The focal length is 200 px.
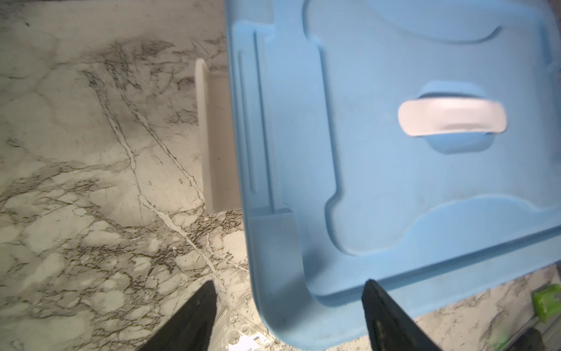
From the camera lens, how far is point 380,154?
4.93 inches

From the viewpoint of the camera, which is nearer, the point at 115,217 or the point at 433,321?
the point at 115,217

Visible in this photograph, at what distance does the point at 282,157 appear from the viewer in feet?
0.350

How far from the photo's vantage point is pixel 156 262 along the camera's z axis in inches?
9.34

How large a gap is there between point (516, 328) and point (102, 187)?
770mm

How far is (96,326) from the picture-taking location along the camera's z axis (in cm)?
21.7

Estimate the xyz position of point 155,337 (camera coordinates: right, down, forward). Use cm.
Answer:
(-4.2, 4.6, 6.1)

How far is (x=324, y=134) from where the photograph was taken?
0.115m

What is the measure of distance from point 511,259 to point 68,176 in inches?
16.88

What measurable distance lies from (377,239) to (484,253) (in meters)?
0.096

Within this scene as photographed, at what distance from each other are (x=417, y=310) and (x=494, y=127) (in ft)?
0.493

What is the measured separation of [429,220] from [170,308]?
0.288m

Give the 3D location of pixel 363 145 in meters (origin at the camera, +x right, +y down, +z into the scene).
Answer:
(0.046, -0.020, 0.122)

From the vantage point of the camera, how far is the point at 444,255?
0.443 ft

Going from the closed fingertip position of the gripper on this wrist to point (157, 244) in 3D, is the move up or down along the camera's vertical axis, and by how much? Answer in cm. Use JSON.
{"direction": "down", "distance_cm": 2.3}

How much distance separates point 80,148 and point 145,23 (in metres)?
0.169

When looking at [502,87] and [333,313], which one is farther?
[502,87]

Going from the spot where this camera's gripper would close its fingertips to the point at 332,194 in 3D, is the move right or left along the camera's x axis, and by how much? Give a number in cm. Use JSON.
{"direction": "right", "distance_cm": 2.6}

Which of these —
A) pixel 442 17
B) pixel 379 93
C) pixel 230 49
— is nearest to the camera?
pixel 230 49

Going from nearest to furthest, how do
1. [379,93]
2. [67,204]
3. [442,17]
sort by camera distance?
[379,93] → [442,17] → [67,204]

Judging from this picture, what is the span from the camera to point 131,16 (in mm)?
254

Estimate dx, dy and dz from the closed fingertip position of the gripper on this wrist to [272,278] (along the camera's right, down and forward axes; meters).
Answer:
(-0.008, -0.004, 0.005)

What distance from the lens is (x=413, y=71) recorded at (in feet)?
0.459

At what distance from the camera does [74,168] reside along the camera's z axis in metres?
0.223

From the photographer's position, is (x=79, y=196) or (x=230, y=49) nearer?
(x=230, y=49)

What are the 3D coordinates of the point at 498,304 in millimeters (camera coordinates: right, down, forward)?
(423, 235, 395)

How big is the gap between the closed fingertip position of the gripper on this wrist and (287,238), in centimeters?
2.4
